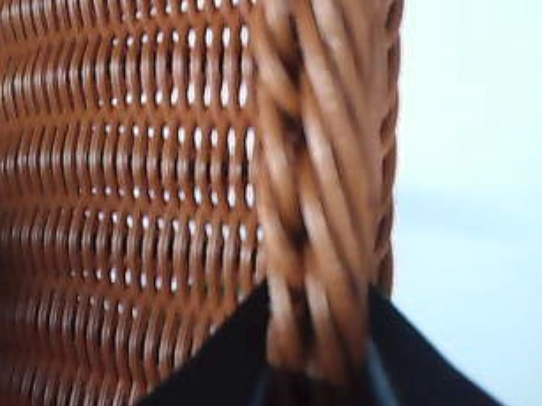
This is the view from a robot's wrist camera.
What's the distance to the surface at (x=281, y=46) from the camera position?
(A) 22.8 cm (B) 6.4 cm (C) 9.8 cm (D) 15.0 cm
(C) 9.8 cm
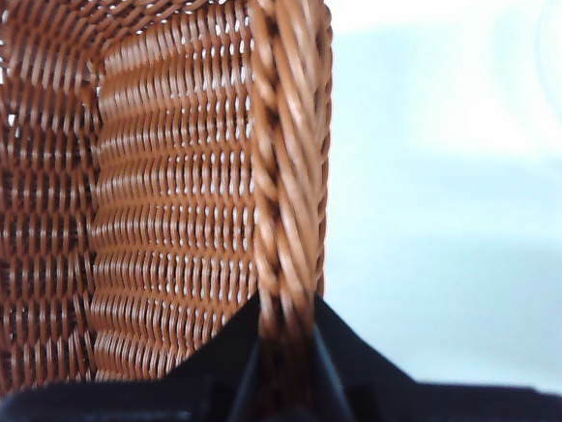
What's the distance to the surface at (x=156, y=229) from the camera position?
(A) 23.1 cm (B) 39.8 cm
(A) 23.1 cm
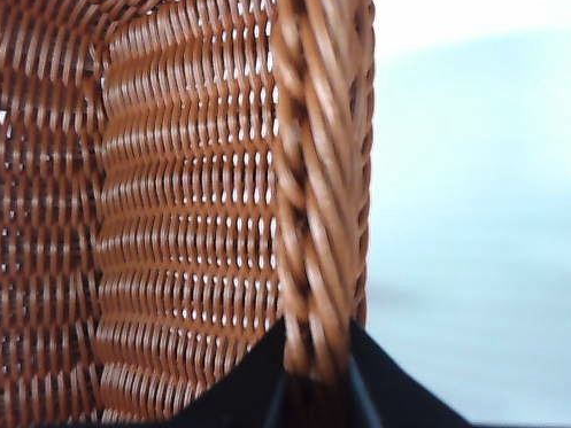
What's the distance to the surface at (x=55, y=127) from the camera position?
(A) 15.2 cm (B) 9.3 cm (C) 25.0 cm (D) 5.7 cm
(C) 25.0 cm
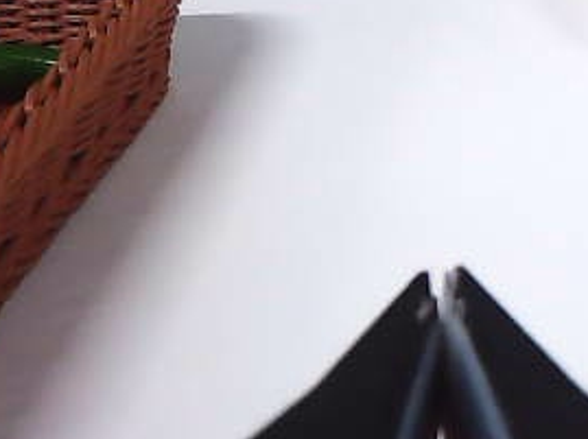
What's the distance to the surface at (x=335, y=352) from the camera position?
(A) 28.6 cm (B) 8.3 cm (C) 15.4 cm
(A) 28.6 cm
